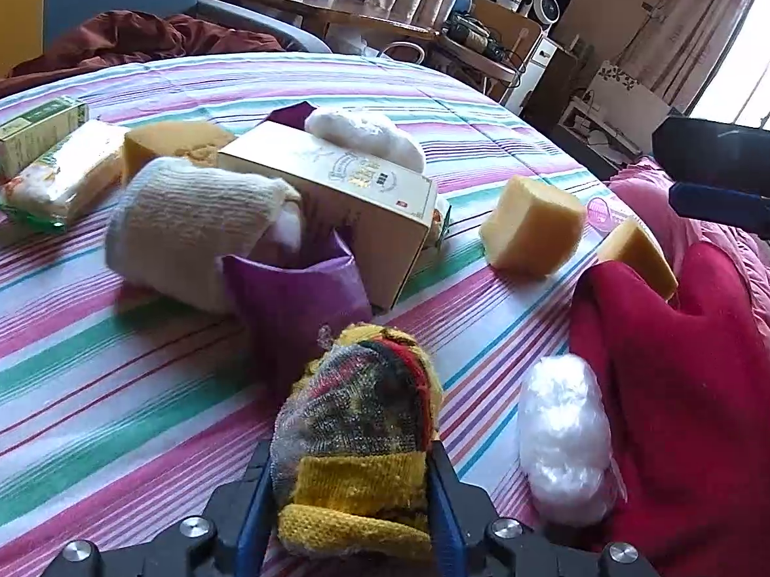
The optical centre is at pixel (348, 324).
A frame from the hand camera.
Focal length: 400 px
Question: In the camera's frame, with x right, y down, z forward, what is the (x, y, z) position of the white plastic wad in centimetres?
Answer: (8.3, 3.8, 13.2)

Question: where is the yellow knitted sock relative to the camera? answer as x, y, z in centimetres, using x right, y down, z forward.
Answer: (0.3, 2.5, 9.7)

